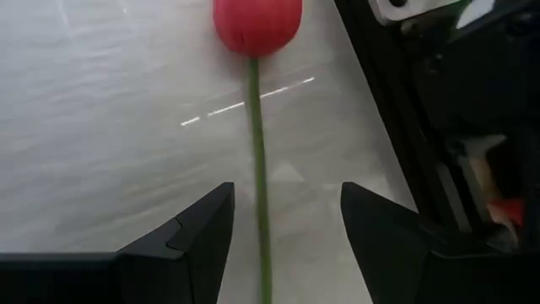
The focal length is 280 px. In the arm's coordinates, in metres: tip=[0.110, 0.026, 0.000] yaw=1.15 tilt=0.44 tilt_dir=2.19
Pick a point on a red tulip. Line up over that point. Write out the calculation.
Red tulip: pixel (256, 24)
Spot straight below the gripper: (284, 191)
Error right in the picture ≈ -0.017 m
Error up in the picture ≈ 0.064 m
Picture right, in the arm's axes = (cos(yaw), sin(yaw)) = (cos(1.15), sin(1.15)) = (0.408, 0.913)
Picture up, in the arm's axes = (-sin(yaw), cos(yaw)) = (-0.913, 0.408)
Move = error right · picture right + error up · picture up = -0.017 · (0.408, 0.913) + 0.064 · (-0.913, 0.408) = (-0.065, 0.011) m
Goal = tip + move = (0.110, 0.026) + (-0.065, 0.011) = (0.045, 0.037) m
Distance to move = √((-0.065)² + 0.011²) = 0.066 m
Already lined up (within 0.02 m)? 0.066 ≥ 0.02, so no
